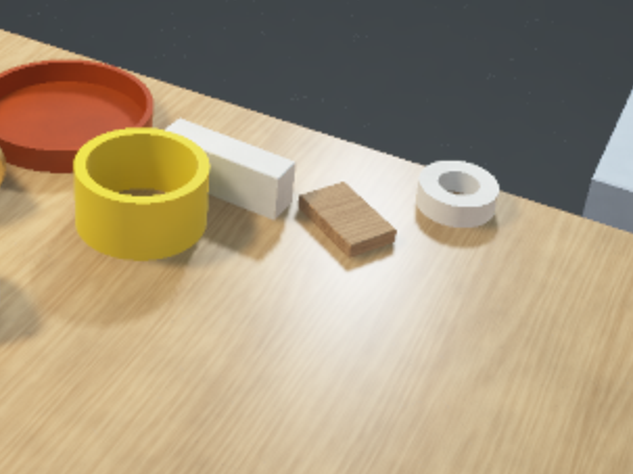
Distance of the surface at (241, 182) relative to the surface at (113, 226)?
roughly 0.105m

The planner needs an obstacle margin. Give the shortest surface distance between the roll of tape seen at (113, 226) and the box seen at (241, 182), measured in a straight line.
roughly 0.007m

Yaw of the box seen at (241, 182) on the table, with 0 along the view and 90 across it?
roughly 66 degrees

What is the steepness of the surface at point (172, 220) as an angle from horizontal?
roughly 90 degrees

